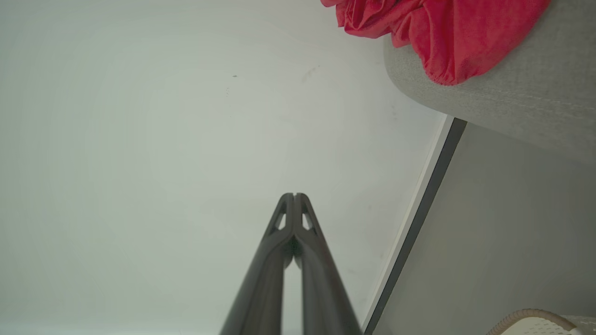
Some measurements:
1. Along the viewing direction, how far away is pixel [91, 254]?
a: 70.6 centimetres b: 153.7 centimetres
a: 70.6 centimetres
2. Along the viewing direction, how far away is pixel [472, 13]?
a: 74.5 centimetres b: 15.1 centimetres c: 43.7 centimetres d: 25.7 centimetres
b: 15.1 centimetres
3. Along the viewing direction, how far away is pixel [214, 251]?
a: 72.8 centimetres b: 350.6 centimetres c: 159.7 centimetres
a: 72.8 centimetres
